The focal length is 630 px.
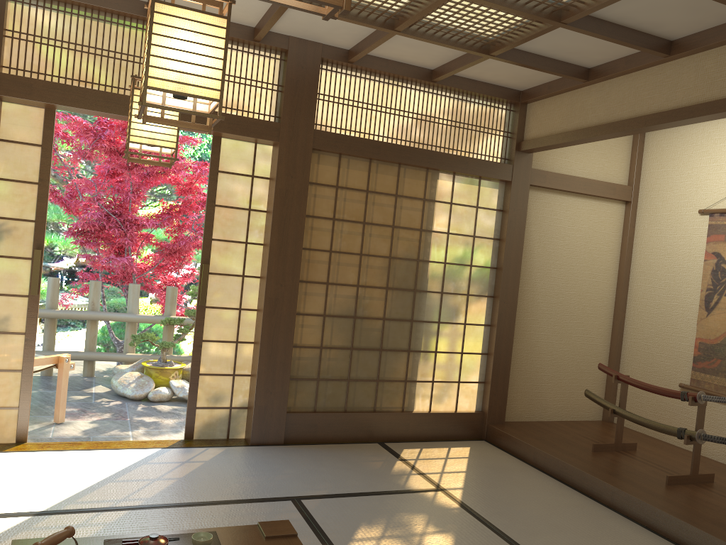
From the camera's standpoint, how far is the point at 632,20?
3701 mm

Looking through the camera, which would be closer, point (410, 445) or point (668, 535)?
point (668, 535)

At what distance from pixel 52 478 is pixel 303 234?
7.38 feet

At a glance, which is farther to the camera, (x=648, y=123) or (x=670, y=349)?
(x=670, y=349)

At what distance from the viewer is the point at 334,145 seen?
4728mm

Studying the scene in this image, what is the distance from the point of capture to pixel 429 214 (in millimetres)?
5177

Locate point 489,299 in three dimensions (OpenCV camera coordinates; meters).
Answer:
(1.10, 0.24, 5.45)

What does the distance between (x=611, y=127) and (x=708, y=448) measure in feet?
8.89

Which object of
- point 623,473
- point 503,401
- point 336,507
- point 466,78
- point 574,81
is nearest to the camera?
point 336,507

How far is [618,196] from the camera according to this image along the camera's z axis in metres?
5.83

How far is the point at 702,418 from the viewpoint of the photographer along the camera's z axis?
4.32 meters

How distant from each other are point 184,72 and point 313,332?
323 centimetres

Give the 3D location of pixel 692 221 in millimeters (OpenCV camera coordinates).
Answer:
(2804, -432, 5354)

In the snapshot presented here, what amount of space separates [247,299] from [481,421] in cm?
229

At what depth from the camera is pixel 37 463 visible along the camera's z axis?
3839 millimetres

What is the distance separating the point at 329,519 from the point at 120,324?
7772 millimetres

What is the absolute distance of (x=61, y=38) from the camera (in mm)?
4064

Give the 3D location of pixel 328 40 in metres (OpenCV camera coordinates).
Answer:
(-0.25, -1.68, 4.56)

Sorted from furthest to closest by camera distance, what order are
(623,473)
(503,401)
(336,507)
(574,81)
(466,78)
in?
(503,401)
(466,78)
(574,81)
(623,473)
(336,507)

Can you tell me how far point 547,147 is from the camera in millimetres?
5096

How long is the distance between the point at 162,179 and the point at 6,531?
19.4ft

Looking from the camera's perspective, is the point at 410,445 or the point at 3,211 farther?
the point at 410,445

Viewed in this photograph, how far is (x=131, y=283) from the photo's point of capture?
22.8 ft
